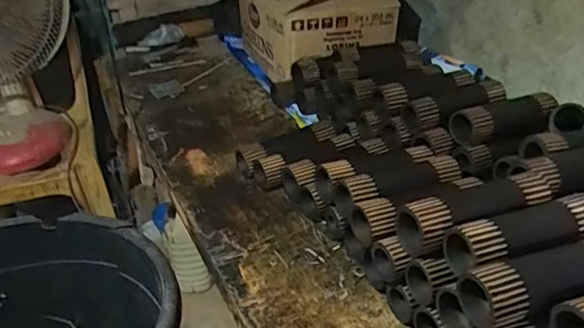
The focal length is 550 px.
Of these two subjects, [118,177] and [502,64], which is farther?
[118,177]

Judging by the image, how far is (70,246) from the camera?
0.841 m

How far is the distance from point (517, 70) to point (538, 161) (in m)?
0.456

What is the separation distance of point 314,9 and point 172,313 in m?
0.696

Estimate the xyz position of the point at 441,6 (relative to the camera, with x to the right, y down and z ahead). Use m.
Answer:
(0.331, -0.349, 1.241)

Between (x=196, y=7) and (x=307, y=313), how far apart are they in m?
1.136

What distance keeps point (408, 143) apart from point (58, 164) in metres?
0.781

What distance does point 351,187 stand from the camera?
0.714 meters

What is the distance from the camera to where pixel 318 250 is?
29.76 inches

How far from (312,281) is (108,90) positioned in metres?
0.975

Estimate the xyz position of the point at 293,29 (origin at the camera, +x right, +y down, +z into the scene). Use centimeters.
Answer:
(0.4, -26.8, 112.0)

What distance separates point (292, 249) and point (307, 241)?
0.027 meters

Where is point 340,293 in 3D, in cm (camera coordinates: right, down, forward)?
(6.0, 16.2, 68.7)

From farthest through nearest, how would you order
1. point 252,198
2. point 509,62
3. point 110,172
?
1. point 110,172
2. point 509,62
3. point 252,198

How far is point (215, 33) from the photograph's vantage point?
156.2 cm

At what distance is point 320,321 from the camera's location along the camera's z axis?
643 mm

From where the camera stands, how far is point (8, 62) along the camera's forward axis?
1156 millimetres

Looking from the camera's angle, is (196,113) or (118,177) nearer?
(196,113)

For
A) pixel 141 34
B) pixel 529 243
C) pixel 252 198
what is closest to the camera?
pixel 529 243

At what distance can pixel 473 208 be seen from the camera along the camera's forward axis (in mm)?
593

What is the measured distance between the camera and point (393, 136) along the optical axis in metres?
0.899

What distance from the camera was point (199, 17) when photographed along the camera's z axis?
155.4 centimetres

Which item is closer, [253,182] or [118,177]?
[253,182]
